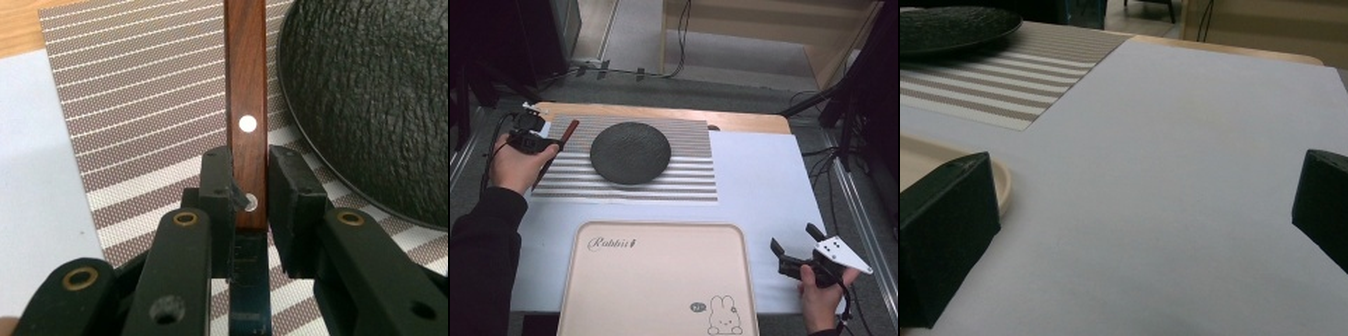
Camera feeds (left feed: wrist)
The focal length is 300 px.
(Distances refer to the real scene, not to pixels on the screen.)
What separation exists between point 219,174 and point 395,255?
4.7 cm

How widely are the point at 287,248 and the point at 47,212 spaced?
5.84 inches

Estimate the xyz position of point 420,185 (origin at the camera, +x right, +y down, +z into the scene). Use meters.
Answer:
(0.119, 0.011, 0.185)

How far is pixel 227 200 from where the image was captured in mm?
76

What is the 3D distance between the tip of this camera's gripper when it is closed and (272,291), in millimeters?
91

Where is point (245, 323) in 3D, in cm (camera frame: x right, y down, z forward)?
(0.6, 4.3, 8.3)

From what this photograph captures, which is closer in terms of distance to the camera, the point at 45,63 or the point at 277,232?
the point at 277,232

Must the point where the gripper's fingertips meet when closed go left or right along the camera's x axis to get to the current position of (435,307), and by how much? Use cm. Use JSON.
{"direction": "right", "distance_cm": 2.6}

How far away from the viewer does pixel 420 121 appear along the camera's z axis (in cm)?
20.7

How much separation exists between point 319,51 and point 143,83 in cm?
12.3

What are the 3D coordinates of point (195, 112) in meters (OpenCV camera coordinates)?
(-0.019, -0.037, 0.201)

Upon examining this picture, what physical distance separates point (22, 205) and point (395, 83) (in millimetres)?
253

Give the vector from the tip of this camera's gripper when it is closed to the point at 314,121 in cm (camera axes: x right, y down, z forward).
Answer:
(4.8, -3.1, 7.6)

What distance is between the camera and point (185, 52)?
21.7 centimetres

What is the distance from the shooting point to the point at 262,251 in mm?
91

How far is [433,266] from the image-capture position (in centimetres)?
18.5

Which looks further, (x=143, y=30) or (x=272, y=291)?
(x=143, y=30)

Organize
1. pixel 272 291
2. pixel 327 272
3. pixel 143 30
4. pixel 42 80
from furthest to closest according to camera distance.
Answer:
pixel 143 30
pixel 42 80
pixel 272 291
pixel 327 272

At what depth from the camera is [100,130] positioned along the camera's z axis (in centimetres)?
19.0

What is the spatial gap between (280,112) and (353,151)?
0.177ft

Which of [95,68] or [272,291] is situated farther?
[95,68]

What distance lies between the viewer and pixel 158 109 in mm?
199

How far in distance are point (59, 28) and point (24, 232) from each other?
0.471 ft

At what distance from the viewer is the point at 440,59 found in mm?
225

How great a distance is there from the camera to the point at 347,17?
8.81 inches

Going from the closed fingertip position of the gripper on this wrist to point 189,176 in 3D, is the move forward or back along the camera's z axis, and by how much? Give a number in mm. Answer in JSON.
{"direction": "forward", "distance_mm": 75}

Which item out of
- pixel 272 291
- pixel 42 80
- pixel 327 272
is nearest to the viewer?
pixel 327 272
